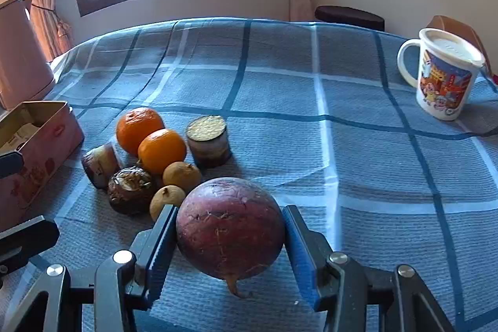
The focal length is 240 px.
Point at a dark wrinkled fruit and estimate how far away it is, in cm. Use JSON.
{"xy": [132, 190], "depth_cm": 16.1}
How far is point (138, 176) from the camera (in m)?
0.164
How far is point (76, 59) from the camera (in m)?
0.421
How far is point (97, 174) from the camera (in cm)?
17.3
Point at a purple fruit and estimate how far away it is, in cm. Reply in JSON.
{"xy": [230, 229], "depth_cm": 9.1}
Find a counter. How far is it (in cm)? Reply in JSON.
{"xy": [363, 152], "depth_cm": 19.3}
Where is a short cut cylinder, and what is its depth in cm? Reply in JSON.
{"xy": [208, 141], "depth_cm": 18.4}
